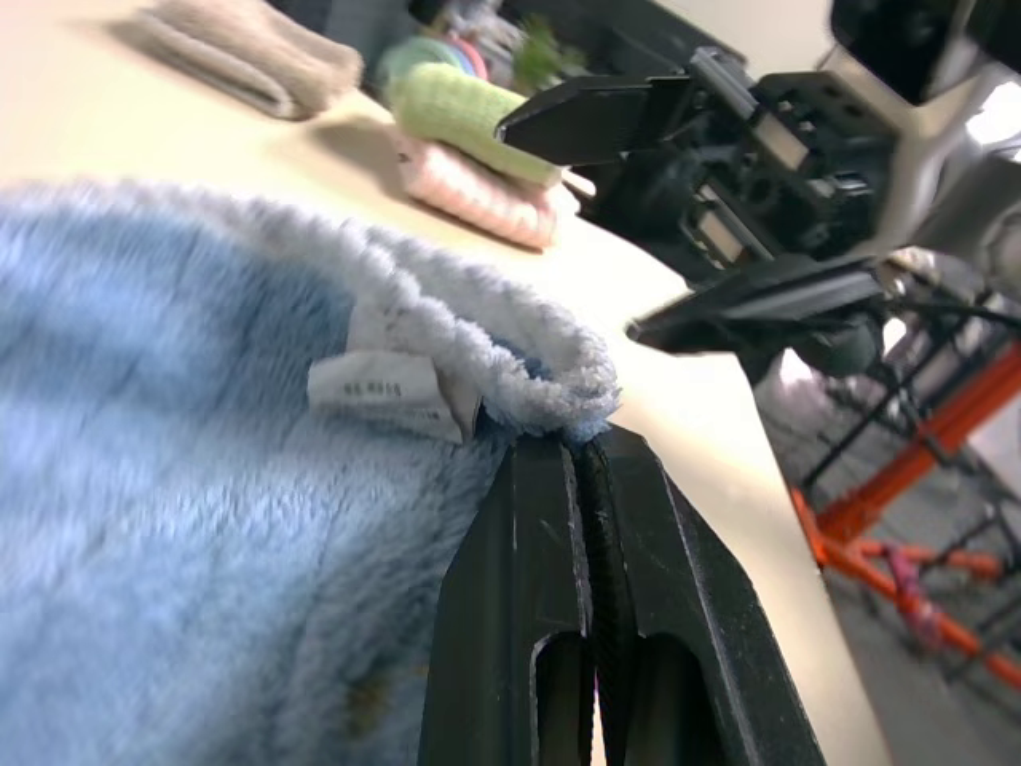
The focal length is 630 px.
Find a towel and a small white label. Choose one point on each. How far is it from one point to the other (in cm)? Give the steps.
Towel: pixel (225, 554), depth ≈ 9.2 cm
Small white label: pixel (391, 386), depth ≈ 10.0 cm
Gap across the image ≈ 3.4 cm
Depth gap = 10.0 - 9.2 = 0.8 cm
Distance = √(gap across the image² + depth gap²) = √(3.4² + 0.8²) = 3.5 cm
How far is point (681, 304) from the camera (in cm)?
14.6
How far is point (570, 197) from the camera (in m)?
0.497
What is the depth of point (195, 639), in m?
0.083
